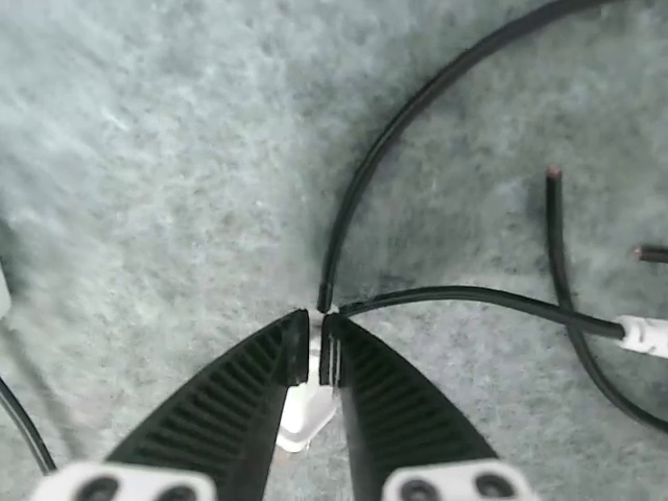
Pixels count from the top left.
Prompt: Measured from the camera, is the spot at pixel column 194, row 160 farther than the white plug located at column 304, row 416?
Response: no

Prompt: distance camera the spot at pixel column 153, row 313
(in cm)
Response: 14.0

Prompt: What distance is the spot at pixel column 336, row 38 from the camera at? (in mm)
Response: 103

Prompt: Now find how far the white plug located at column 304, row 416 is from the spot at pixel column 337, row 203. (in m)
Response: 0.064

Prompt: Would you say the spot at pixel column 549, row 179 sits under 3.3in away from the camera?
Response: no

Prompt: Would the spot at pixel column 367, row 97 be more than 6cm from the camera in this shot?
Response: yes

